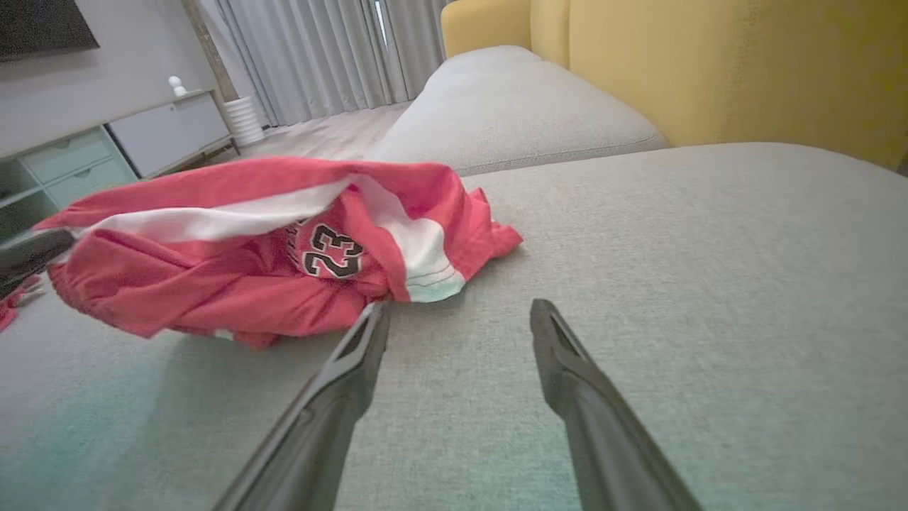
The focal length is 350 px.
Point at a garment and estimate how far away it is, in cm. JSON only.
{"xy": [213, 283], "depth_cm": 17.0}
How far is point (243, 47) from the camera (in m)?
3.243
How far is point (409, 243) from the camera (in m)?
0.198
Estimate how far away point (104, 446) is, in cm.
18.7
